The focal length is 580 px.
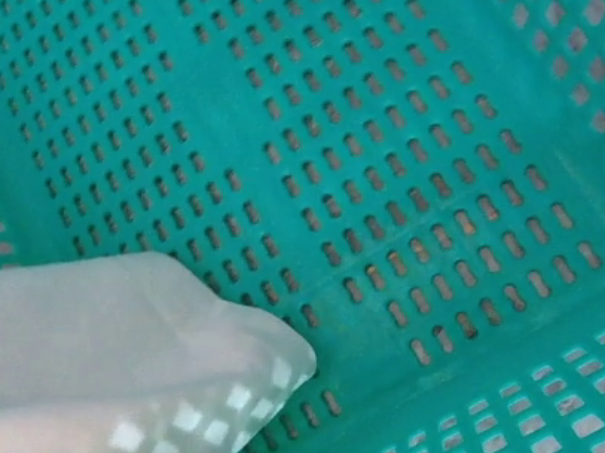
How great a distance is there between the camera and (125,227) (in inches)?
11.38

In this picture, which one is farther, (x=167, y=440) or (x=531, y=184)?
(x=531, y=184)

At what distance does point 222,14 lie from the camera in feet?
0.96

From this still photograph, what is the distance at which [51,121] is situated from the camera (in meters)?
0.31

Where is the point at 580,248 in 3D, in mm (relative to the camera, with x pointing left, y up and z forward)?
(-112, -9, 235)

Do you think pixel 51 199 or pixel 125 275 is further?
pixel 51 199

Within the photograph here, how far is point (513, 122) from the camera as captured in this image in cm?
24.8

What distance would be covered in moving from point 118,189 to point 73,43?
0.09 m

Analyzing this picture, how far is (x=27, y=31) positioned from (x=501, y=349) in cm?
29.3

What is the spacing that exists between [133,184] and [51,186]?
0.05 meters

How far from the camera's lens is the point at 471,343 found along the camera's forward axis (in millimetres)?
239

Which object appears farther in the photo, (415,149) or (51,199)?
(51,199)

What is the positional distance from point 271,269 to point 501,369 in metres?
0.11

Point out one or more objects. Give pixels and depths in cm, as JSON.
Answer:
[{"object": "basket", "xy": [411, 144], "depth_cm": 26.1}]

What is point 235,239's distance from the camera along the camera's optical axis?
273mm

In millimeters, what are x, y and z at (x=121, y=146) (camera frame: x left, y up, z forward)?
(92, 40, 297)

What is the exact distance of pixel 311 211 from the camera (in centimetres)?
26.8

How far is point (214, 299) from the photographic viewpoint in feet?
0.87
